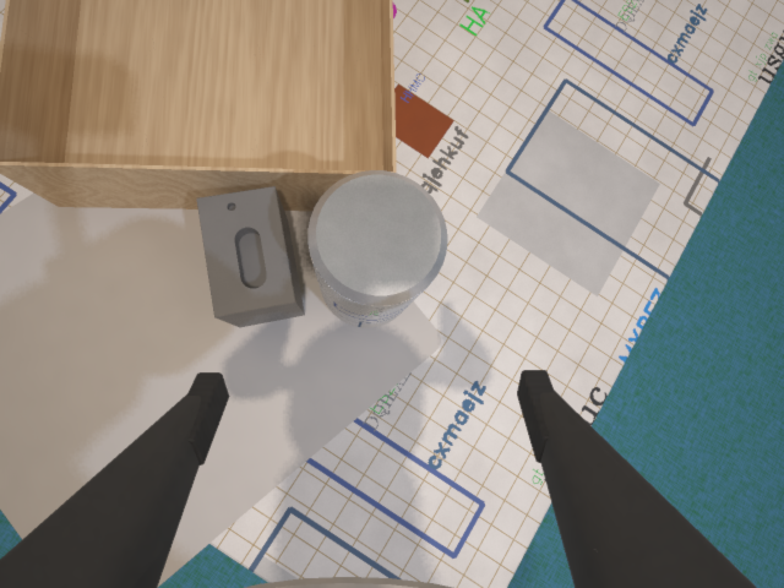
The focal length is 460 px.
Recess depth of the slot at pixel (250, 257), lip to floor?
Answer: 0.5 inches
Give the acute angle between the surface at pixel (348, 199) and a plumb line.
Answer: 90 degrees
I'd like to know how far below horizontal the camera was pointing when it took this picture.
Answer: 79 degrees
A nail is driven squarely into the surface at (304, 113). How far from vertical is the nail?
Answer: 0 degrees
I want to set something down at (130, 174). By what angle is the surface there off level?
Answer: 89 degrees
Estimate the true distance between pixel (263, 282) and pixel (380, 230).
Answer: 3.8 inches
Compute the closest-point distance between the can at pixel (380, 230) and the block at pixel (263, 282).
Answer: 0.6 inches
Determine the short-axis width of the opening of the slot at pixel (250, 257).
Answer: 0.6 inches
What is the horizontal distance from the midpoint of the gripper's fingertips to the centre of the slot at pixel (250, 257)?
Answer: 3.6 inches
